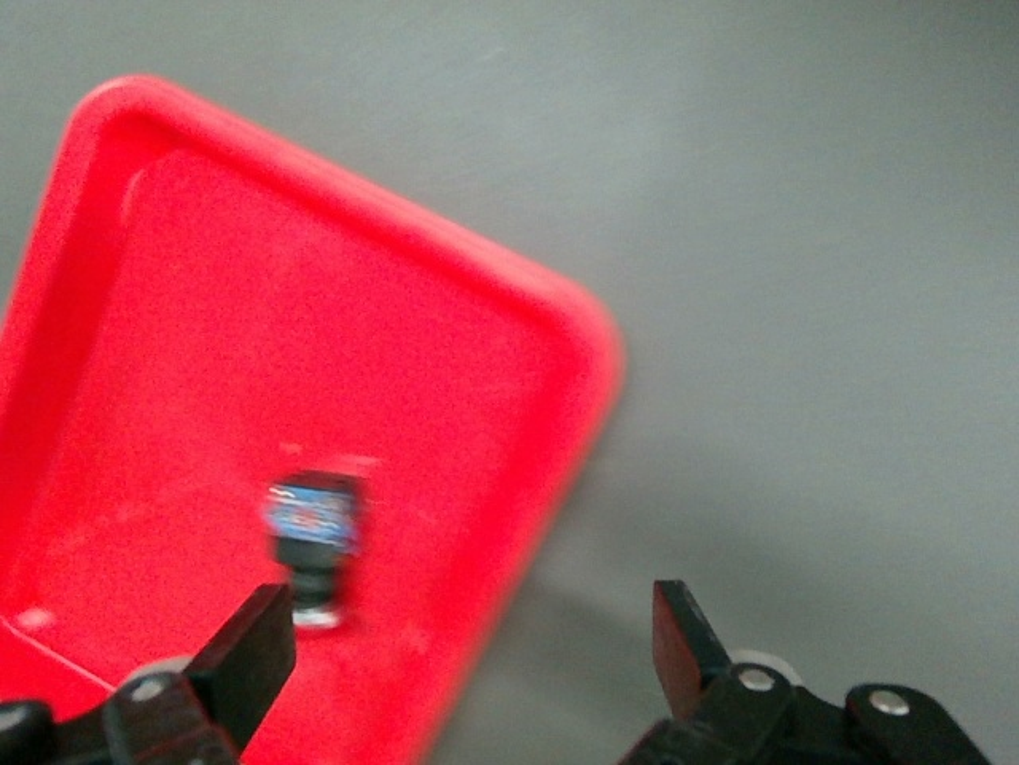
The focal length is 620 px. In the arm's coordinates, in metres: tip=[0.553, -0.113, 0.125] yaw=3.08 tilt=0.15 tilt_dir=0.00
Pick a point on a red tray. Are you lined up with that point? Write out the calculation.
Red tray: at (234, 317)
Spot straight below the gripper: (529, 503)
Gap right in the picture ≈ -0.146 m
Gap up in the picture ≈ 0.086 m
Picture right, in the arm's axes = (cos(yaw), sin(yaw)) = (cos(3.08), sin(3.08)) = (-0.998, 0.062)
Picture up, in the arm's axes = (-sin(yaw), cos(yaw)) = (-0.062, -0.998)
Move = gap right · picture right + gap up · picture up = -0.146 · (-0.998, 0.062) + 0.086 · (-0.062, -0.998) = (0.140, -0.095) m
Goal = tip + move = (0.553, -0.113) + (0.140, -0.095) = (0.693, -0.208) m
Distance to move = √(0.140² + (-0.095)²) = 0.169 m
Lined up (within 0.02 m)? 0.169 ≥ 0.02, so no
